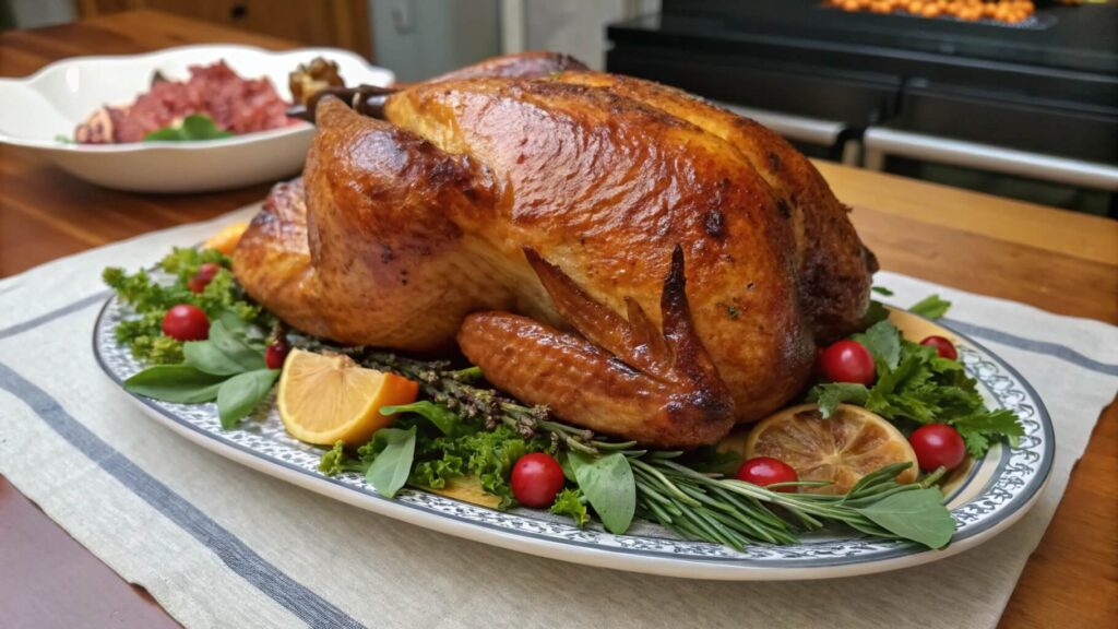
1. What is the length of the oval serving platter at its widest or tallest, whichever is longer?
43.8 centimeters.
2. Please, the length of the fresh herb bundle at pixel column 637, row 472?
It's 31.6 centimeters long.
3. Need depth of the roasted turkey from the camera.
Around 72.5 centimeters.
